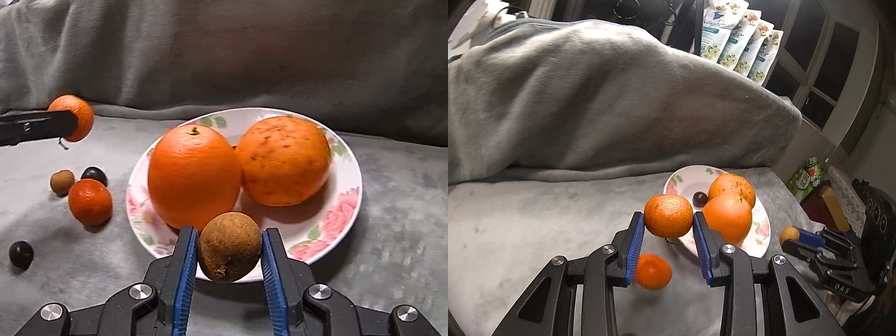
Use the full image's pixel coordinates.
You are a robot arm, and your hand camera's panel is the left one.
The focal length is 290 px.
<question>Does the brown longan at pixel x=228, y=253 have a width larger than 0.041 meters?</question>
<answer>No</answer>
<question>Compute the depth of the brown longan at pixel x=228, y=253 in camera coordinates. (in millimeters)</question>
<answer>Around 105 millimeters</answer>
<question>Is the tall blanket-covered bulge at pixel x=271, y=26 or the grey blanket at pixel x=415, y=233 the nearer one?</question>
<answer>The grey blanket</answer>
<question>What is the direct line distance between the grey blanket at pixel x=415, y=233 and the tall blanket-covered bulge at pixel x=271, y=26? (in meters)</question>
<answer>Around 0.213 meters</answer>
